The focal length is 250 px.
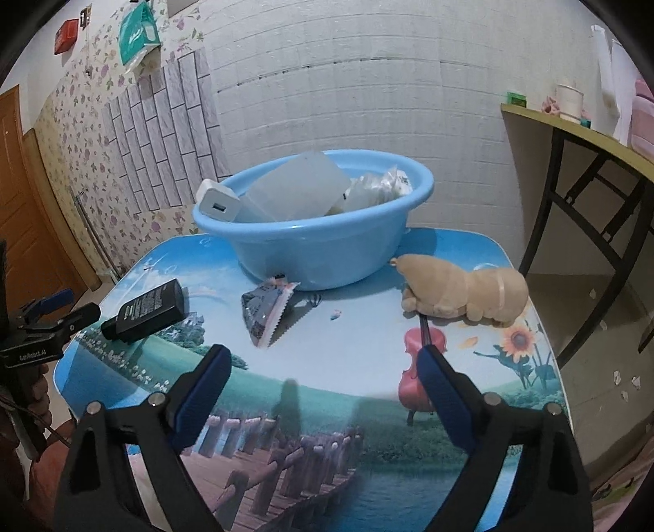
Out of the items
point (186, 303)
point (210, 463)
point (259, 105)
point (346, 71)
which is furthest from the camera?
point (259, 105)

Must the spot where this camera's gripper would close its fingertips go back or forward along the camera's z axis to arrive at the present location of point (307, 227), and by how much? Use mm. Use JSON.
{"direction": "forward", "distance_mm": 26}

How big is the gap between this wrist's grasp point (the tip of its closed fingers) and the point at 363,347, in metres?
0.070

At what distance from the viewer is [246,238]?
0.542 feet

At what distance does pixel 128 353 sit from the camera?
20.3 centimetres

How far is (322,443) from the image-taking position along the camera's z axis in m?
0.133

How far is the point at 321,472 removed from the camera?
11.7 centimetres

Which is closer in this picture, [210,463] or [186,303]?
[210,463]

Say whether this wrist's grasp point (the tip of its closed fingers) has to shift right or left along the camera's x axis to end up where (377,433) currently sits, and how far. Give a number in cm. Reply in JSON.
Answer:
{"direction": "right", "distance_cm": 3.2}

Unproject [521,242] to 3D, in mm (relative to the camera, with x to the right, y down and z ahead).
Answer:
(759, -127, 740)

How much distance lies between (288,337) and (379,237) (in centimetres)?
11.2

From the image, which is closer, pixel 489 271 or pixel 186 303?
pixel 489 271

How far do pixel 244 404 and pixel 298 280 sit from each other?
11.2 centimetres

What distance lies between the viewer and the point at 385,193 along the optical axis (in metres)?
0.203

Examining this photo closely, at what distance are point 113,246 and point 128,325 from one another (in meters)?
1.461

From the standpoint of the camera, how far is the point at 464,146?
1.946 feet

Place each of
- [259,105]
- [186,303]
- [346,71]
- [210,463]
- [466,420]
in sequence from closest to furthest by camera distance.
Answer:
[466,420] → [210,463] → [186,303] → [346,71] → [259,105]

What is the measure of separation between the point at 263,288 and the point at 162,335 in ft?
0.424

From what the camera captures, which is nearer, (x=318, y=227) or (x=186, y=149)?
(x=318, y=227)

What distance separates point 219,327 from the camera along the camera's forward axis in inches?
8.81

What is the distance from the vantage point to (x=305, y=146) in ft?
2.267

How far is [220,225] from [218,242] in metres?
0.214

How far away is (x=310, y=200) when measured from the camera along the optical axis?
204mm

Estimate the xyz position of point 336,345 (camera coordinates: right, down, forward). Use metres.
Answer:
(0.010, 0.055, 0.195)

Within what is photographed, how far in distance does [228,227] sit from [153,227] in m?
1.137

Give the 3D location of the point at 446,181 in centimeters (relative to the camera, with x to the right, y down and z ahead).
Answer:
(38.1, -29.6, 67.9)

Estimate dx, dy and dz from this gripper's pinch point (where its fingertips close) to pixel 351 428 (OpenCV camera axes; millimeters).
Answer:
(16, 61, 10)
